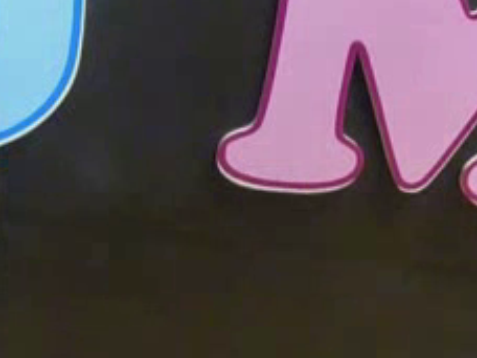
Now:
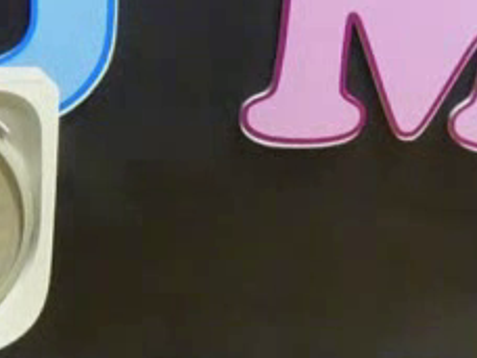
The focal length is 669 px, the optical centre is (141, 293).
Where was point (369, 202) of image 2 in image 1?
[362, 254]
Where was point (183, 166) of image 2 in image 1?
[152, 201]
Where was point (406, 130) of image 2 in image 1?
[410, 181]
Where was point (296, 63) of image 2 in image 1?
[286, 96]
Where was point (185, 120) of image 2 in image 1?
[157, 151]
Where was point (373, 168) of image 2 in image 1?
[369, 219]
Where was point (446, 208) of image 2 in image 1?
[451, 266]
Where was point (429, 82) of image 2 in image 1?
[442, 127]
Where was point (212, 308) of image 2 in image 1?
[176, 354]
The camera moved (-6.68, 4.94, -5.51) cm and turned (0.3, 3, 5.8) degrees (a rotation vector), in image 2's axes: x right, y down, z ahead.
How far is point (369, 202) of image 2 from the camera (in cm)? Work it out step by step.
Same point in image 1: (362, 254)
Lens distortion: too large to triangulate
Depth ~ 62.6 cm
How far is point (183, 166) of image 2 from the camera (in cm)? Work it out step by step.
Same point in image 1: (152, 201)
Lens distortion: too large to triangulate
Depth ~ 59.5 cm
